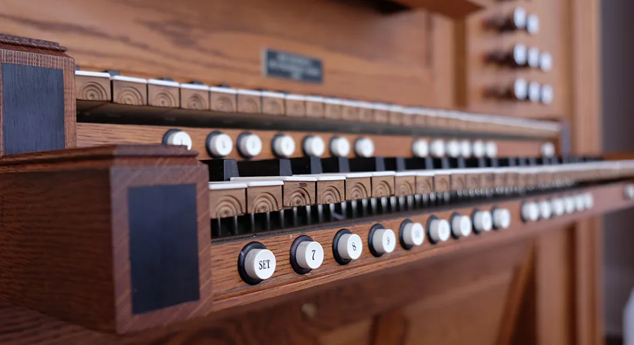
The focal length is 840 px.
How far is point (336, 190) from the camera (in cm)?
48.1
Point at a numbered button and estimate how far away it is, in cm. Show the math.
Location: (255, 263)
Edges: (253, 284), (257, 242)
Size in the image = √((257 − 253)² + (284 − 242)²) = 42 px
True size ≈ 2.2 cm
Distance from the camera = focal length × true size ÷ size in the image = 840 × 2.2 ÷ 42 = 44.0 cm
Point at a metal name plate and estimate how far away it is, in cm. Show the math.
Location: (293, 67)
Edges: (263, 60), (323, 73)
Size in the image = √((323 − 263)² + (73 − 60)²) = 61 px
True size ≈ 5.8 cm
Distance from the camera = focal length × true size ÷ size in the image = 840 × 5.8 ÷ 61 = 79.9 cm
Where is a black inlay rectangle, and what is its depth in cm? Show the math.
Location: (162, 246)
Edges: (161, 308), (164, 185)
Size in the image = √((164 − 161)² + (308 − 185)²) = 123 px
True size ≈ 5.7 cm
Distance from the camera = focal length × true size ÷ size in the image = 840 × 5.7 ÷ 123 = 38.9 cm
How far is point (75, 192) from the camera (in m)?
0.39
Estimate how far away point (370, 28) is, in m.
0.88
